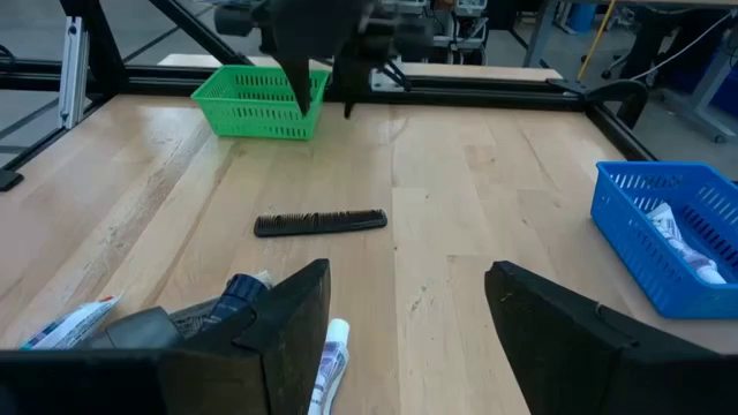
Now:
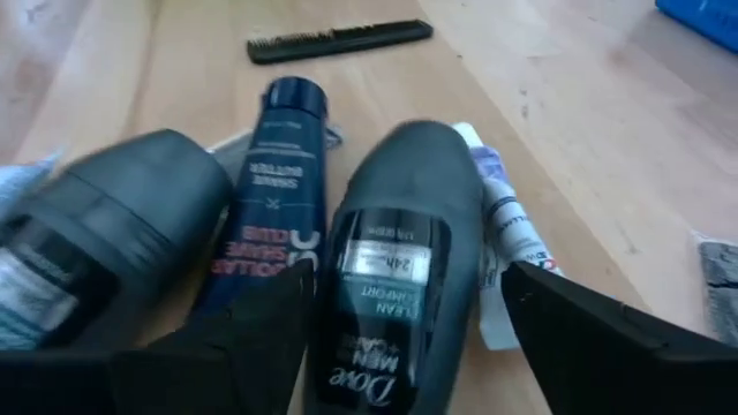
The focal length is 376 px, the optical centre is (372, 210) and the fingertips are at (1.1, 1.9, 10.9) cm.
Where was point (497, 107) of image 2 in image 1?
[395, 299]
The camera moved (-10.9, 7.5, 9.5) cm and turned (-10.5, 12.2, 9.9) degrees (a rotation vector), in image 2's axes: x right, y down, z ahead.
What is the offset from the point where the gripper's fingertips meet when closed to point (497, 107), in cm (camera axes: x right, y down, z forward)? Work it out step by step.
Same point in image 1: (395, 299)
Lens distortion: small
Corrected for the turn = (395, 299) rotated by (10.5, -12.2, -9.9) degrees = (324, 231)
Parallax in x = 324 - 497 = -173 px
Pixels from centre = 324 - 372 = -48 px
Depth = (focal length · move right - pixels from centre · move ahead) / parallax = (376 · (-10.9) - (-48) · 9.5) / (-173) = (-4098.4 - (-456)) / (-173) = -3642.4 / (-173) = 21.1 cm
Right of the camera = (x - centre x) · depth / focal length = (497 - 372) · 21.1 / 376 = 7.0 cm
Down from the camera = (y - centre y) · depth / focal length = (107 - 210) · 21.1 / 376 = -5.8 cm
Offset = (right, down, depth) - fingertips = (7.0, -5.8, 21.1) - (1.1, 1.9, 10.9) = (5.9, -7.7, 10.2) cm
Is that point where the fingertips would close? no
